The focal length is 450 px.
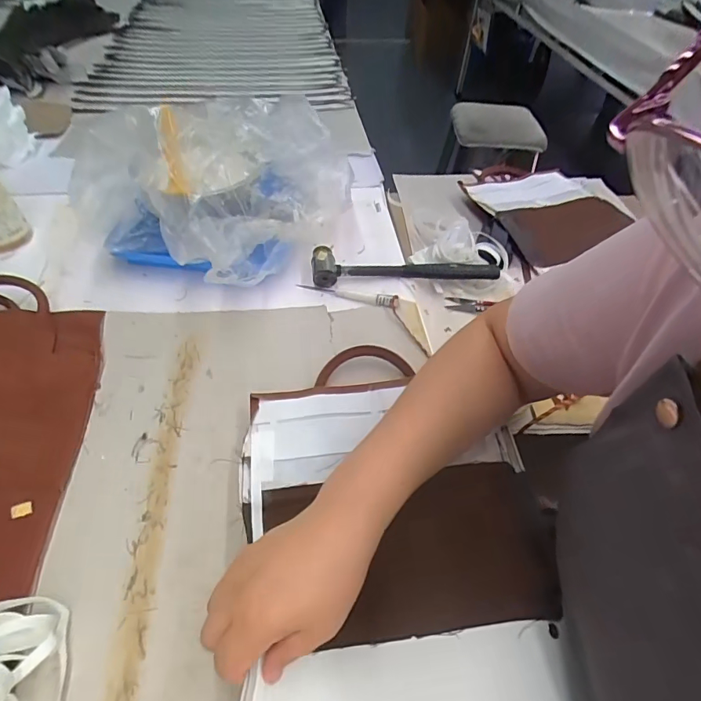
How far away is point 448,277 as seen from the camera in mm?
585

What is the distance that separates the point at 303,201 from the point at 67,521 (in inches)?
15.69

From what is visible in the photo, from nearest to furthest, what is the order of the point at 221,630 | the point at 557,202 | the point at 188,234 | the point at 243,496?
the point at 221,630
the point at 243,496
the point at 188,234
the point at 557,202

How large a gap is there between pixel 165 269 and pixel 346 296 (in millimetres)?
228

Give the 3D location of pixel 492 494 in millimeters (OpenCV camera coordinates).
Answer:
(124, 125, 391)

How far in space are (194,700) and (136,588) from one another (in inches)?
3.47

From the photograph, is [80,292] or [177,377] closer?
[177,377]

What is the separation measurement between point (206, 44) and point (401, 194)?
74.0 cm

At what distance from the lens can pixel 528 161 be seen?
64.83 inches

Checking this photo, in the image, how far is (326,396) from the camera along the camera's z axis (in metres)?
0.438

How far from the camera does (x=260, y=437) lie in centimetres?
41.0

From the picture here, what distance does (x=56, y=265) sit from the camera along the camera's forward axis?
577 mm

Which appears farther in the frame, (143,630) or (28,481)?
(28,481)

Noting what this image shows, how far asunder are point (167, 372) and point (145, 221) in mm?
210

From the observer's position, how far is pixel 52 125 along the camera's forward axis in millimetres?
812

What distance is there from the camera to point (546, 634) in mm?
322

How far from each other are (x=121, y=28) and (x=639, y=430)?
1.652 meters

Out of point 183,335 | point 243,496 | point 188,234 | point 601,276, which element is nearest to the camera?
point 601,276

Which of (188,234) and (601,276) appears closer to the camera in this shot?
(601,276)

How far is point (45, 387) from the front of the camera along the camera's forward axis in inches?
17.51

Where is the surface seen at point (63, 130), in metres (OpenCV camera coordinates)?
(-0.523, -0.400, 0.819)

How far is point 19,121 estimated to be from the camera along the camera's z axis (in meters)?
0.748

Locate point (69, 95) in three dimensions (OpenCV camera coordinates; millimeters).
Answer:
(-618, -561, 989)
